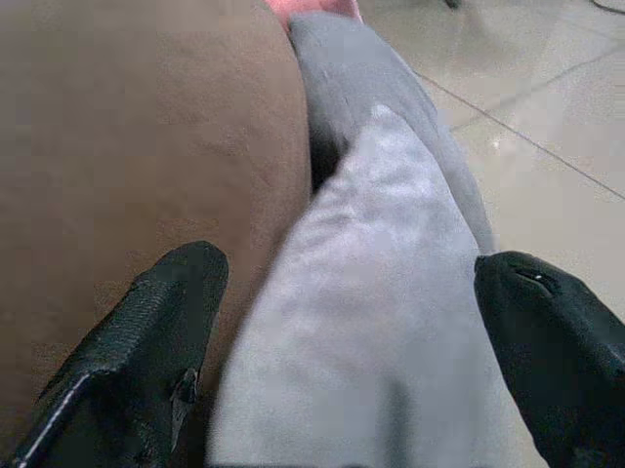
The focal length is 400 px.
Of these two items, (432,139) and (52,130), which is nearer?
(52,130)

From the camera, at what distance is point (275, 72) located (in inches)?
11.54

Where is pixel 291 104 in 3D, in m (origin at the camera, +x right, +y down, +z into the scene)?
(-0.016, -0.092, 0.284)

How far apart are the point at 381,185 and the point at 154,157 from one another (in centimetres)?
12.6

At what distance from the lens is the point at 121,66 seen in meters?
0.25

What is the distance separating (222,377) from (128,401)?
0.11 m

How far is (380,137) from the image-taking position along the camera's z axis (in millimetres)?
273

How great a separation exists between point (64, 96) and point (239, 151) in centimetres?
10.2

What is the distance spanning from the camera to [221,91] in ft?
0.82

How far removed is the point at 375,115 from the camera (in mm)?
308

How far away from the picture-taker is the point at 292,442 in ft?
0.48

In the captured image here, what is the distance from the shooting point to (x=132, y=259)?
18.3cm

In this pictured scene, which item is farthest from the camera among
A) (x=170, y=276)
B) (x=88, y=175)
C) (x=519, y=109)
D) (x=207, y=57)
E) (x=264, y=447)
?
(x=519, y=109)

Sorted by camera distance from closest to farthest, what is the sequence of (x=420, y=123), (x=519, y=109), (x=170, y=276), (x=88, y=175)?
1. (x=170, y=276)
2. (x=88, y=175)
3. (x=420, y=123)
4. (x=519, y=109)

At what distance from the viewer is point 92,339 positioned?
0.204ft

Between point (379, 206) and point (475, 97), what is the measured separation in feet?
2.64

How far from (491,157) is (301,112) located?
617 mm

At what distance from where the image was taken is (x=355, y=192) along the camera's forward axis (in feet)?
0.77

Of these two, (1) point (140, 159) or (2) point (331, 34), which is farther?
(2) point (331, 34)

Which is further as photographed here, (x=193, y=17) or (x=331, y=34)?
(x=331, y=34)

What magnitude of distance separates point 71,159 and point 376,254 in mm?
158

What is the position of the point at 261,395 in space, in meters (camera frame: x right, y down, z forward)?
(-0.021, 0.063, 0.157)

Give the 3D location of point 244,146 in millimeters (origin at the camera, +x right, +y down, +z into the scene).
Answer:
(-40, -51, 232)
